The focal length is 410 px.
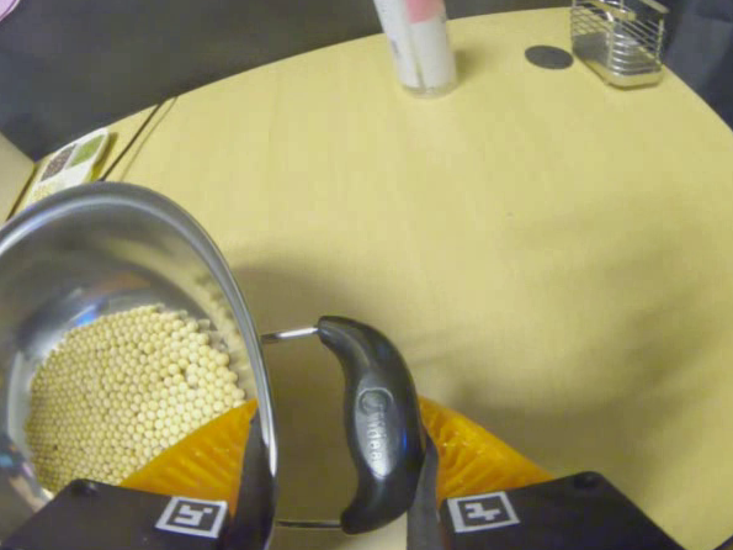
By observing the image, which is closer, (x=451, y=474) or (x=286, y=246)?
(x=451, y=474)

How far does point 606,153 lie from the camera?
0.262m

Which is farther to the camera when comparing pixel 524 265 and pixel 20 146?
pixel 20 146

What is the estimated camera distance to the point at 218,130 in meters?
0.398

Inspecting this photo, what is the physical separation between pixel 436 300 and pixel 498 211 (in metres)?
0.086

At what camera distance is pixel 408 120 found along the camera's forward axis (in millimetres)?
331

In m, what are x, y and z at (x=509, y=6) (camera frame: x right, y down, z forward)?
(0.202, -0.386, 0.379)

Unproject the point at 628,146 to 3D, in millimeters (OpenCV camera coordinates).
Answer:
(223, -111, 259)

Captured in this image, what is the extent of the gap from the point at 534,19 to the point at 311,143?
35.5cm

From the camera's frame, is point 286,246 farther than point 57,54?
No

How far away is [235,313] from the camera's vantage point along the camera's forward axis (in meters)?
0.118

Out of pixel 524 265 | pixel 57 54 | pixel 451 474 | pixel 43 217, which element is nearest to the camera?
pixel 451 474

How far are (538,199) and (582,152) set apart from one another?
69 millimetres

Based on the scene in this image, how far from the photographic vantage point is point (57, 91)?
39.6cm

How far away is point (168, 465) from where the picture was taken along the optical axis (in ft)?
0.278

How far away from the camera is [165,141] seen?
1.374 ft

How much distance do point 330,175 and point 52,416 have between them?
0.988 ft

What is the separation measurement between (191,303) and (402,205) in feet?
0.562

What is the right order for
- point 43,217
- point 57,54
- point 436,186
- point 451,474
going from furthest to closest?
point 57,54
point 436,186
point 43,217
point 451,474

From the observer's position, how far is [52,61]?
0.345 m

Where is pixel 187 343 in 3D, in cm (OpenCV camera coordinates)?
(-9.2, 4.3, 18.9)

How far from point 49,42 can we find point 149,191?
0.496 metres

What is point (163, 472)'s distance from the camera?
0.081 metres
